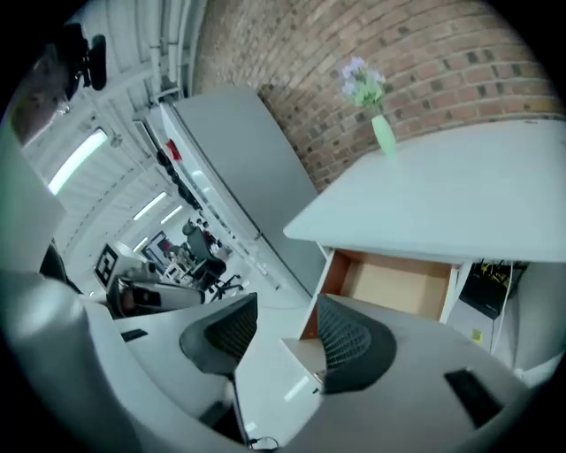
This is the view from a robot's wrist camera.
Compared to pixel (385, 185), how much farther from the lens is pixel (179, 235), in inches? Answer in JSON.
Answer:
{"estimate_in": 147.5}
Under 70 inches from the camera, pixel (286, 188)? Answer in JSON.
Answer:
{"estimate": true}
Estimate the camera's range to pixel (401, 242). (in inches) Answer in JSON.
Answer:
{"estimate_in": 5.3}
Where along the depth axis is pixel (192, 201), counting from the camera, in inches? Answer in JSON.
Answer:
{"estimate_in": 48.4}
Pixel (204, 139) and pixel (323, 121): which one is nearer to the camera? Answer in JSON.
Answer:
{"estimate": "pixel (204, 139)"}
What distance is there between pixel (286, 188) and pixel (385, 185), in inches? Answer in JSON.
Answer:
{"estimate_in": 24.2}
